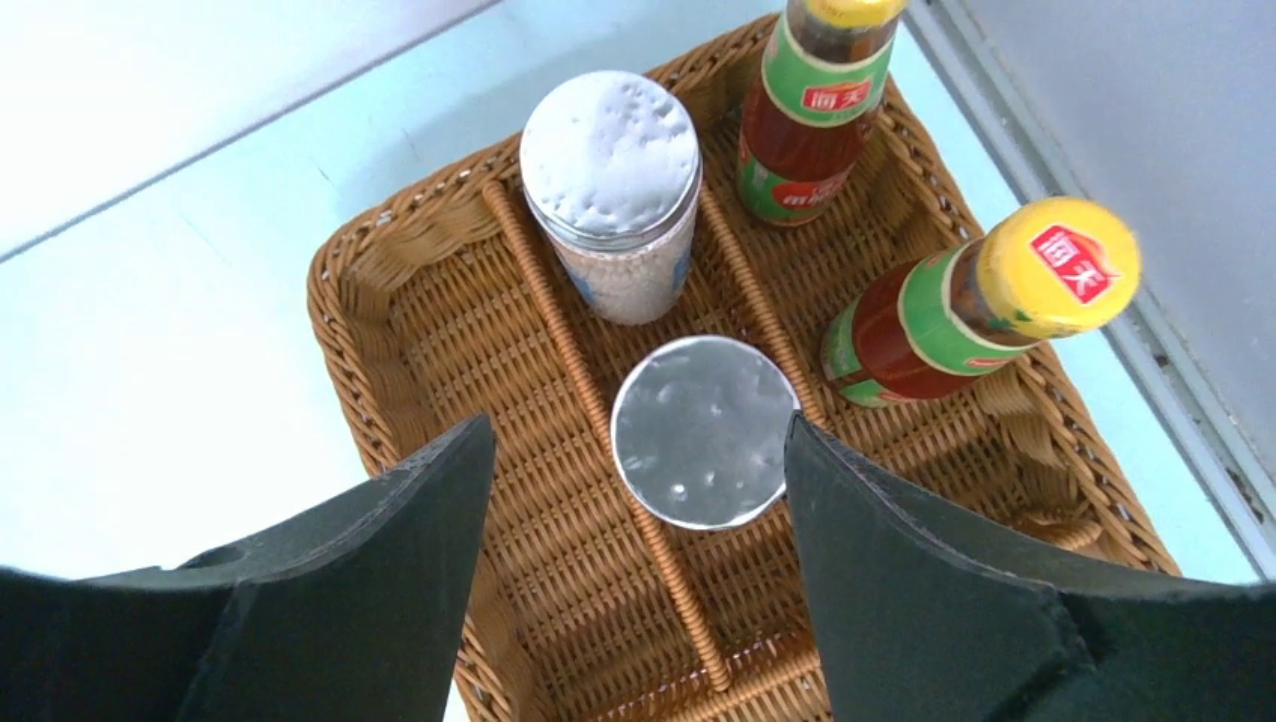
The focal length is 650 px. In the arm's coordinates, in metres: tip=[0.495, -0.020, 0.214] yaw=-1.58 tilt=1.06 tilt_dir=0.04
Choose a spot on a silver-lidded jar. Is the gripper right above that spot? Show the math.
Silver-lidded jar: at (701, 429)
Going straight down, the gripper lands at: (650, 441)
Gap right in the picture ~ 0.015 m
Gap up in the picture ~ 0.003 m
Picture right, in the arm's axes = (cos(yaw), sin(yaw)) = (cos(-1.58), sin(-1.58)) = (-0.009, -1.000)
Picture up, in the arm's axes = (-sin(yaw), cos(yaw)) = (1.000, -0.009)
Move = gap right * picture right + gap up * picture up = 0.015 * (-0.009, -1.000) + 0.003 * (1.000, -0.009) = (0.003, -0.015) m
Goal = tip + move = (0.495, -0.020) + (0.003, -0.015) = (0.498, -0.035) m
Length of the move = sqrt(0.003**2 + (-0.015)**2) = 0.015 m
Lined up (within 0.02 m)? 0.015 < 0.02, so yes
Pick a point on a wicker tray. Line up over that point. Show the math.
Wicker tray: at (376, 288)
Going straight down, the gripper lands at: (650, 441)
Gap right in the picture ~ -0.154 m
Gap up in the picture ~ 0.086 m
Picture right, in the arm's axes = (cos(yaw), sin(yaw)) = (cos(-1.58), sin(-1.58)) = (-0.009, -1.000)
Picture up, in the arm's axes = (-sin(yaw), cos(yaw)) = (1.000, -0.009)
Move = gap right * picture right + gap up * picture up = -0.154 * (-0.009, -1.000) + 0.086 * (1.000, -0.009) = (0.087, 0.153) m
Goal = tip + move = (0.495, -0.020) + (0.087, 0.153) = (0.582, 0.133) m
Length of the move = sqrt(0.087**2 + 0.153**2) = 0.176 m
Lined up to begin with (within 0.02 m)? 0.176 >= 0.02, so no
